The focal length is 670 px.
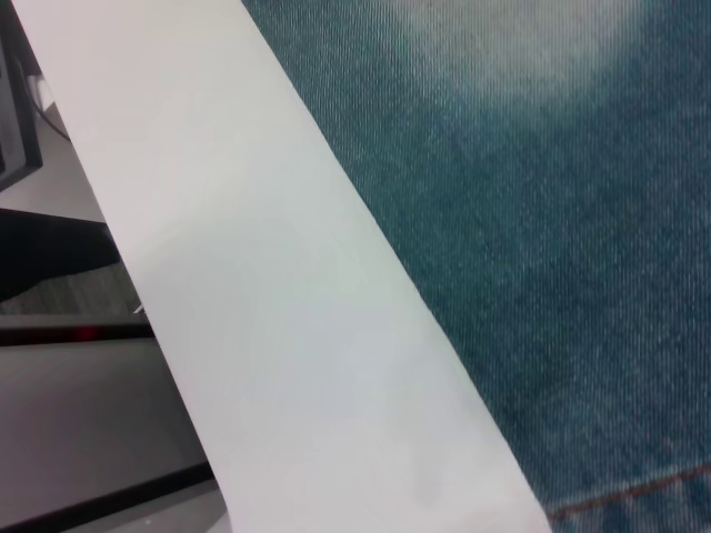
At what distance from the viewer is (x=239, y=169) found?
25.6 cm

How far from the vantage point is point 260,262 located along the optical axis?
0.250m

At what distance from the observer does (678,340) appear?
0.594 ft

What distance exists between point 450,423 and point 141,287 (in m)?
0.141

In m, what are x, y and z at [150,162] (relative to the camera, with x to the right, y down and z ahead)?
(-0.086, -0.044, 0.277)

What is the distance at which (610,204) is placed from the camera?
190 mm

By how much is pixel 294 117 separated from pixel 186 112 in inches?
2.04

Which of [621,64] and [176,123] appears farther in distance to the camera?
[176,123]

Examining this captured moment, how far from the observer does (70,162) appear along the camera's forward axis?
2.245 feet

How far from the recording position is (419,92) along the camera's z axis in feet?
0.713

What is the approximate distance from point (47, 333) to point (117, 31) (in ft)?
1.199

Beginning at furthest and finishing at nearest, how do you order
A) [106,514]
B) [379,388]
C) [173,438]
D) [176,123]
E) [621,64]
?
[173,438]
[106,514]
[176,123]
[379,388]
[621,64]

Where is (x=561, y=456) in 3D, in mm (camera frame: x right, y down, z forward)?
(57, 53, 192)

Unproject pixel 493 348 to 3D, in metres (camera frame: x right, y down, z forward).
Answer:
(0.040, 0.024, 0.202)

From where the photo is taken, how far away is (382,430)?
0.226 meters

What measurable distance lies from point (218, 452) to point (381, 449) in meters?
0.070

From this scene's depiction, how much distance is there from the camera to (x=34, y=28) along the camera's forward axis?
0.314 m

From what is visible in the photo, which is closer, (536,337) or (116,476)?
(536,337)

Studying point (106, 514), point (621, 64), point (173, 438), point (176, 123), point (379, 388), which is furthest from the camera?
point (173, 438)

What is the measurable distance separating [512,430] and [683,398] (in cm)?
4.7

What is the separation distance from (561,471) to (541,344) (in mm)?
36

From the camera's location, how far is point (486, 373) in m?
0.202

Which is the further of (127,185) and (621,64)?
(127,185)
